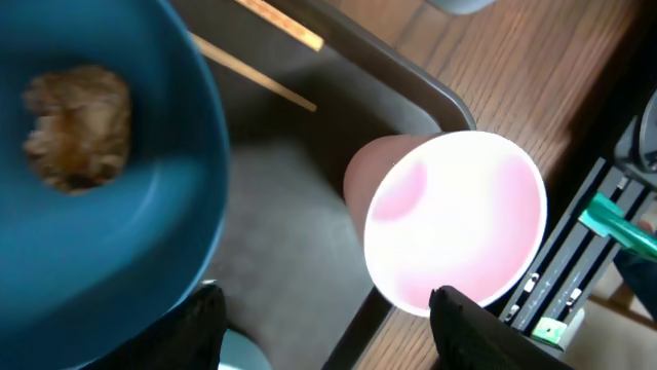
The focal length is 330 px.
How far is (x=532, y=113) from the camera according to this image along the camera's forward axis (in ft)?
0.711

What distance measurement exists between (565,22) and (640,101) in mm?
66

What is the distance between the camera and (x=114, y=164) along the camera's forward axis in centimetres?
15.9

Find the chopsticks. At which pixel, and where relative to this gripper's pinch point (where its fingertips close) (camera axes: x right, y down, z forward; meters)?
[257,75], offset (-0.039, -0.093, 0.083)

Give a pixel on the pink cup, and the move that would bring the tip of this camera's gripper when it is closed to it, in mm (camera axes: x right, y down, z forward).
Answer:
(458, 222), offset (65, -15, 74)

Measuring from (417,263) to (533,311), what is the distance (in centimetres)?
12.8

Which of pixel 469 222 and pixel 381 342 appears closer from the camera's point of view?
pixel 469 222

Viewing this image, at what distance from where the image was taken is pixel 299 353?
0.732 feet

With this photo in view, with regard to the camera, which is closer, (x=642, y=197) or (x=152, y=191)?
(x=152, y=191)

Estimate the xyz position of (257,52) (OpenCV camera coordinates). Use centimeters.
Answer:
(-3.9, -7.0, 17.6)

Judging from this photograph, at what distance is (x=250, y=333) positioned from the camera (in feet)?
0.697

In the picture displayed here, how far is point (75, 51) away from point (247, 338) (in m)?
0.183

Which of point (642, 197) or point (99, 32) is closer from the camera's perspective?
point (99, 32)

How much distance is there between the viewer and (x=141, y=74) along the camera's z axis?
165 mm

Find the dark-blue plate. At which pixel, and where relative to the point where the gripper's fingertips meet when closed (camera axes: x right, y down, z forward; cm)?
(103, 206), offset (-12.3, -2.3, 8.4)

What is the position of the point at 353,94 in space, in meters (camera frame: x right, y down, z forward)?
(0.013, -0.052, 0.190)

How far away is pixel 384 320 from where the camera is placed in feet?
0.739

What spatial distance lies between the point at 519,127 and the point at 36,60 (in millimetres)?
273

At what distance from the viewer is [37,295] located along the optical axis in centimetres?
17.3

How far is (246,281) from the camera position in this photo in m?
0.204
